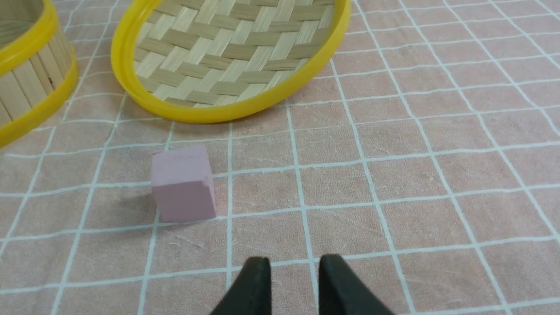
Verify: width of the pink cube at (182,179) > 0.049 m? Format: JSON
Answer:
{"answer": false}
